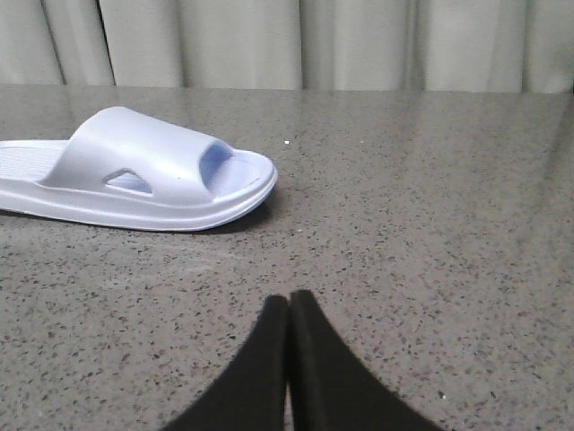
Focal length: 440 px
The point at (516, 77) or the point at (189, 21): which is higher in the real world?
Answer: the point at (189, 21)
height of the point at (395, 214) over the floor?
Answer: around 0 mm
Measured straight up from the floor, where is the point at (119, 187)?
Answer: around 27 mm
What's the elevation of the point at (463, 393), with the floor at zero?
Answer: around 0 mm
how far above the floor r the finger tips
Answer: around 66 mm
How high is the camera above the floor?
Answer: around 151 mm
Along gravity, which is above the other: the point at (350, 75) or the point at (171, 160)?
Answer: the point at (171, 160)
